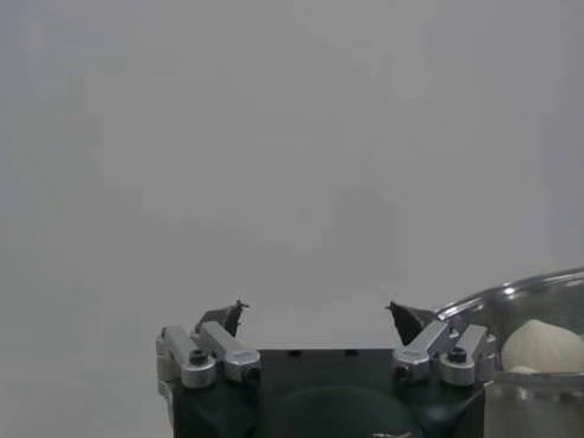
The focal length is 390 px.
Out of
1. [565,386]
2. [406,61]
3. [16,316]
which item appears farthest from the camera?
[406,61]

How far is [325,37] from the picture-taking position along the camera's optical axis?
0.595 metres

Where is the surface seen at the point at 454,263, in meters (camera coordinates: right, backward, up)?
(0.261, -0.623, -0.071)

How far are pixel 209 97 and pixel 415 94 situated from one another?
0.319 meters

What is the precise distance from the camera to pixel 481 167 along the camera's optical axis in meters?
0.631

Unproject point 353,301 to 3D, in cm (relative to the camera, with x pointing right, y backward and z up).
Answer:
(9.4, -59.7, -12.6)

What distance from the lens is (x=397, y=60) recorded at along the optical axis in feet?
2.010

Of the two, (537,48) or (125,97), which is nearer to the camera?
(125,97)

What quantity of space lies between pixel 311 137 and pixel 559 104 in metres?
0.429

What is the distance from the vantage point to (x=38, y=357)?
0.525 m

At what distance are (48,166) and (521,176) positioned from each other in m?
0.718

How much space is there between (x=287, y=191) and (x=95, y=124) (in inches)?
11.12

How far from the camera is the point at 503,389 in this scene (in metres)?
0.225

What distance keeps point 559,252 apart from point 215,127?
588mm

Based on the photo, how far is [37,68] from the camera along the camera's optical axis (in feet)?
1.741

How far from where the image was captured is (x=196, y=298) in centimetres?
56.0

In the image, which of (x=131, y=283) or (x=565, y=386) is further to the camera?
(x=131, y=283)

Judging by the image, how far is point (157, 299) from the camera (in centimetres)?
55.3

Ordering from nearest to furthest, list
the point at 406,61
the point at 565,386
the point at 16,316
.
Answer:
the point at 565,386 → the point at 16,316 → the point at 406,61

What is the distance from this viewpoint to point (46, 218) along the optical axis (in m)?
0.533

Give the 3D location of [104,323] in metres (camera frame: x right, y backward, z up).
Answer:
(-0.260, -0.540, -0.144)

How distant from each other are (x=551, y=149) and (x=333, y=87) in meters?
0.380
